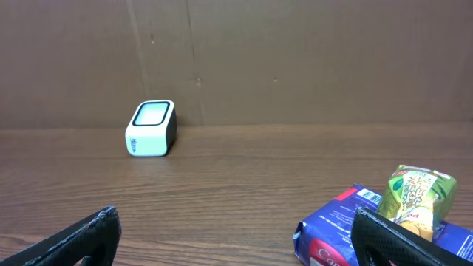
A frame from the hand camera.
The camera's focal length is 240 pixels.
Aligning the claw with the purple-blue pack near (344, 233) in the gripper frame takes 11 cm to the right and 12 cm down.
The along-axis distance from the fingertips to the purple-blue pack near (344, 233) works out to 10 cm.
